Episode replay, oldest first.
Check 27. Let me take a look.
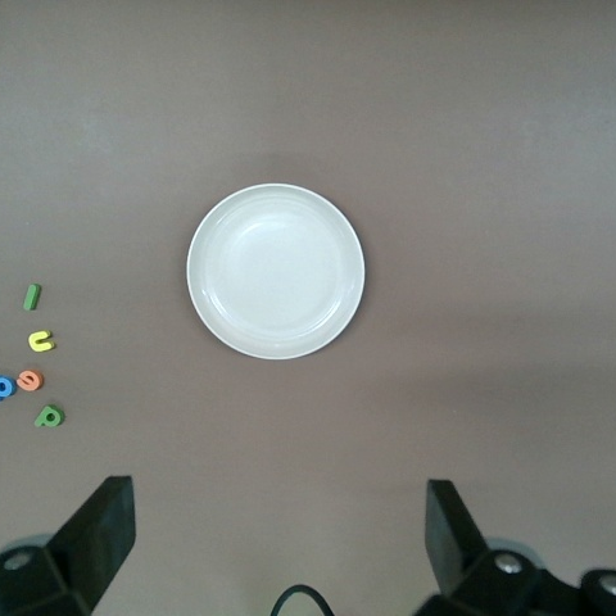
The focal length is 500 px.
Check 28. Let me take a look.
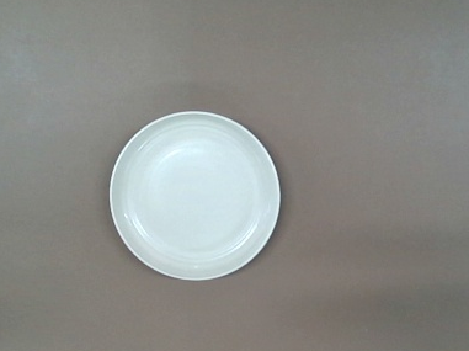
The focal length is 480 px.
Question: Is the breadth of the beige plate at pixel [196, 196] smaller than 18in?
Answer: yes

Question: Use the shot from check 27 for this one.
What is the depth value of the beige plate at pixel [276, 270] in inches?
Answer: 22.7in from the camera.

